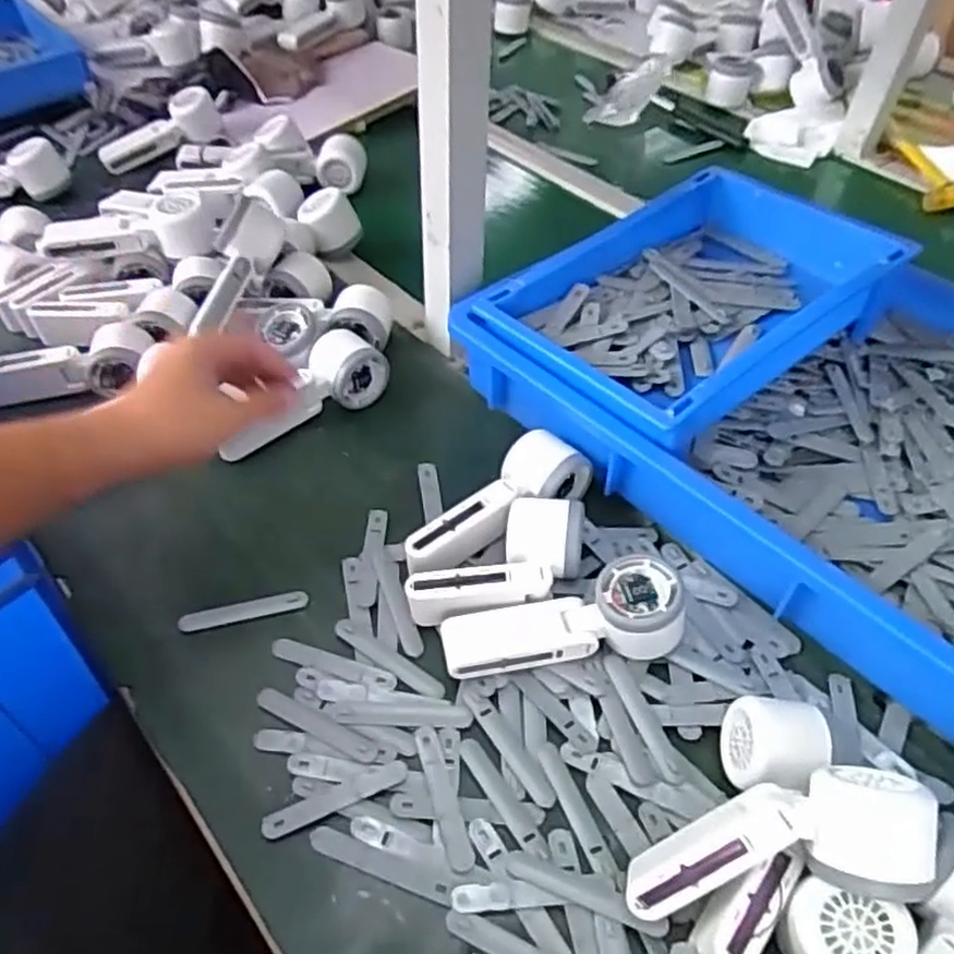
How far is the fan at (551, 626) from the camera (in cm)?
53.5
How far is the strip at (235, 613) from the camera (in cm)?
57.5
